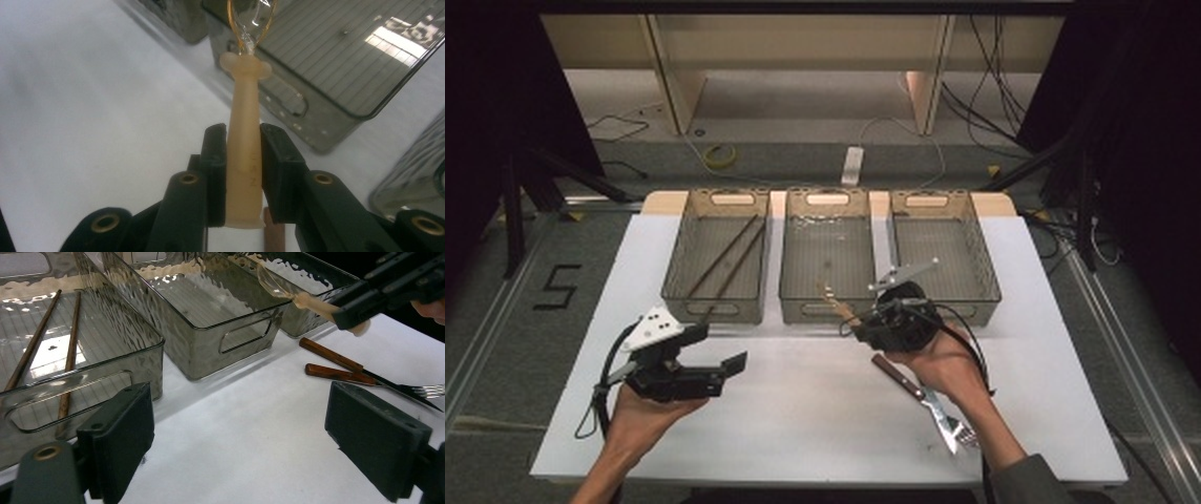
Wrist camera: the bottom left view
camera range to point (306,443) (cm) = 23.8
depth order point (142,368) vs the wooden-handled fork at (362,378) - farther = wooden-handled fork at (362,378)
farther item, the wooden-handled knife at (335,360) vs point (133,454) = wooden-handled knife at (335,360)
depth to point (224,463) (cm) = 21.0
range to point (232,278) (cm) = 35.8
